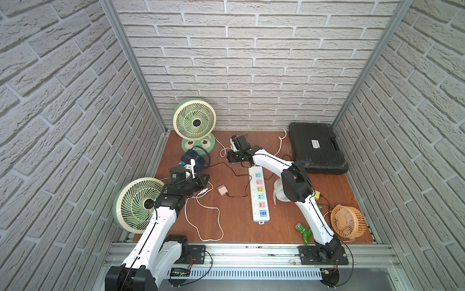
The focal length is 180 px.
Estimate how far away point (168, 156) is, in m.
1.090
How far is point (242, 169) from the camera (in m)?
1.027
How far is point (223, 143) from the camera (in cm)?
115.3
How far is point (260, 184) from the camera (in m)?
0.938
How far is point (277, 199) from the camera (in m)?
0.870
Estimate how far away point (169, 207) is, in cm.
55.3
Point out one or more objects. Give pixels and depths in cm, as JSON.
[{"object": "pink usb charger", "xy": [222, 189], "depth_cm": 92.6}, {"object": "large green cream fan", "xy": [134, 204], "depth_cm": 72.2}, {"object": "thin black fan cable", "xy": [217, 164], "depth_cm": 102.0}, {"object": "white power strip cable", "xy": [282, 138], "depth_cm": 118.9}, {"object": "green toy drill", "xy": [298, 225], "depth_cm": 80.5}]
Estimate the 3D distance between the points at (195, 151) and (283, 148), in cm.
55.7
